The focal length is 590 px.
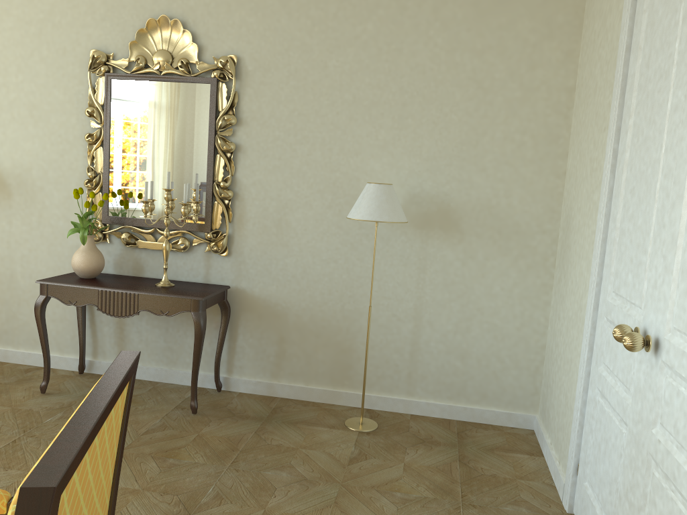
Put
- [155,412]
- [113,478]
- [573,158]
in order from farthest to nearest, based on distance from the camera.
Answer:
[155,412], [573,158], [113,478]

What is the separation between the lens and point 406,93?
386cm

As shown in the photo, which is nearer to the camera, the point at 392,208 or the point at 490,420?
the point at 392,208

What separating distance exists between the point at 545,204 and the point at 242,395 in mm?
2431

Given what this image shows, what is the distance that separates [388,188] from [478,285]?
0.93m

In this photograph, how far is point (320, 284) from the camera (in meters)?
4.10

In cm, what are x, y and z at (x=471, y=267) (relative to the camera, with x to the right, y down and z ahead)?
(85, 7, 392)

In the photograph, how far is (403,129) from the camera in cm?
389

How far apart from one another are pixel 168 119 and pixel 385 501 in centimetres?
282

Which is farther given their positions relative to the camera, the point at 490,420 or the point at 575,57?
the point at 490,420

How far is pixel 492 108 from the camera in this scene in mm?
3790

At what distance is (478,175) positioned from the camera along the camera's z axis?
12.6 ft

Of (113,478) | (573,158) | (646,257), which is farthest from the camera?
(573,158)

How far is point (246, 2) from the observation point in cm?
397

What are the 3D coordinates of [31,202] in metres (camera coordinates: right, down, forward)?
(-2.30, -0.41, 4.38)

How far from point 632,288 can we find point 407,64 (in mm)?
2153

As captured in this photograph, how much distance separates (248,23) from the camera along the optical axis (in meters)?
3.98

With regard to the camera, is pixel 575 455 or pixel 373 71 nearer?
pixel 575 455

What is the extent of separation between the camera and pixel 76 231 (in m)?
3.97

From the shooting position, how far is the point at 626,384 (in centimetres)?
233

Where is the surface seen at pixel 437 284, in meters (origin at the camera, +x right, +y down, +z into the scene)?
(0.62, 0.18, 3.97)

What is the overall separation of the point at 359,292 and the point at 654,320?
2.21 m

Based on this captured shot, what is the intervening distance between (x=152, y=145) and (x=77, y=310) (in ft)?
4.36
